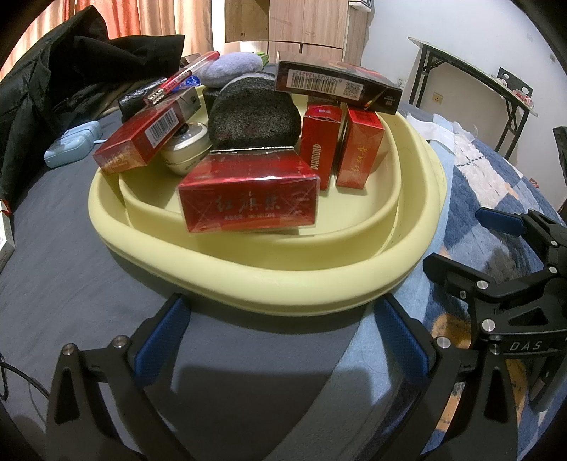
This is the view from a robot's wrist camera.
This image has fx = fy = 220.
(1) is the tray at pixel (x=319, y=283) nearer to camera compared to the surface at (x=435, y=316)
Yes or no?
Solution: yes
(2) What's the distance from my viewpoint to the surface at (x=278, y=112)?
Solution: It's 12.8 cm away.
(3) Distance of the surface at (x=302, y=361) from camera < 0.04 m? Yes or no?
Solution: no
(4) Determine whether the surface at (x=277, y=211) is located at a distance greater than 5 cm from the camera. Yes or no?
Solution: yes
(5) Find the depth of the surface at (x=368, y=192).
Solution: 15.4 cm.
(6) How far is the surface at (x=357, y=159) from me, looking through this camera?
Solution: Approximately 13.5 cm.
